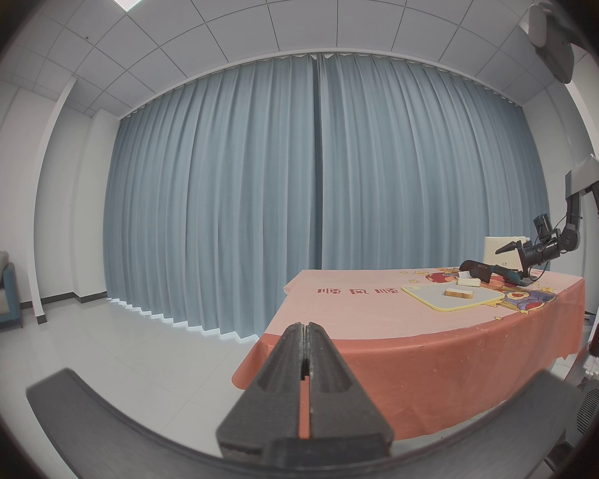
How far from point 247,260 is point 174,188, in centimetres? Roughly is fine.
~103 cm
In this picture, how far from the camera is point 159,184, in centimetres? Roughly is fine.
~141 cm
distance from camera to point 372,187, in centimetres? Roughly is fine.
~122 cm
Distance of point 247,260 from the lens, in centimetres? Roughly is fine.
~136 cm
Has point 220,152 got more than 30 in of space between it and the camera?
yes
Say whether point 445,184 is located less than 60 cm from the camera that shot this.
no
